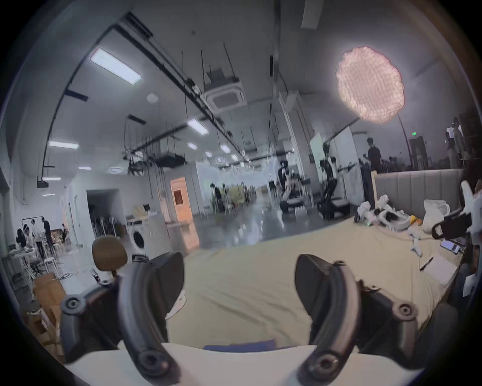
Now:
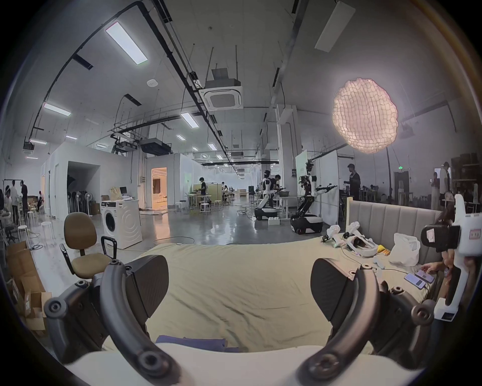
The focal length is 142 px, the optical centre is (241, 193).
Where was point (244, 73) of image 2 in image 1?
[240, 68]
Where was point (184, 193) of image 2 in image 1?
[206, 199]
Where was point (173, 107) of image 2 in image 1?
[178, 118]
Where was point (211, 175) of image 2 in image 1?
[229, 177]
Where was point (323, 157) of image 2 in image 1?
[337, 136]
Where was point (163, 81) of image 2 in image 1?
[161, 94]
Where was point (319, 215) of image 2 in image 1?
[344, 197]
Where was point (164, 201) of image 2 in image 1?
[188, 211]
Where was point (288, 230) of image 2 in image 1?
[316, 217]
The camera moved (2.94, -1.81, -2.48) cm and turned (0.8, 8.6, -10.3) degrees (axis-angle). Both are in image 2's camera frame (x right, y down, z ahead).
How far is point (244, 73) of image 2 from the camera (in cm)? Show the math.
In image 1: (240, 68)
Lens distortion: too large to triangulate
Depth by eye ≈ 392.3 cm
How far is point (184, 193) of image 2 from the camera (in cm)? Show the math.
In image 1: (206, 199)
Lens distortion: small
With the camera's turn undone = (206, 199) rotated by (-0.8, -8.6, 10.3) degrees = (182, 193)
Shift in x = 182 − 184 = -2 px, too small to triangulate
Depth by eye ≈ 682.6 cm
